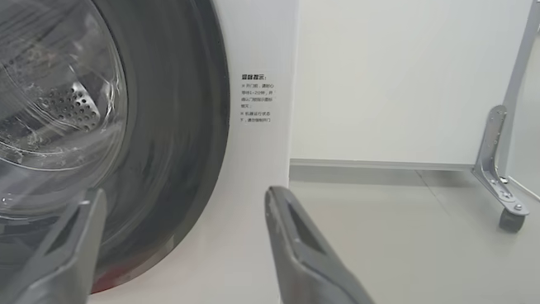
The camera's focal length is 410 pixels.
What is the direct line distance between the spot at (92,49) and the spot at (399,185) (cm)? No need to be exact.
It's about 97 centimetres.
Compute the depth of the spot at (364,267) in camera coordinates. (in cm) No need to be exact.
Looks like 85 centimetres.
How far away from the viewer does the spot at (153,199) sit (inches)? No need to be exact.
Around 16 inches.
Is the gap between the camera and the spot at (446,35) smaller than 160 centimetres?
Yes.
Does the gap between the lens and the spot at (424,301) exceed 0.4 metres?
Yes.
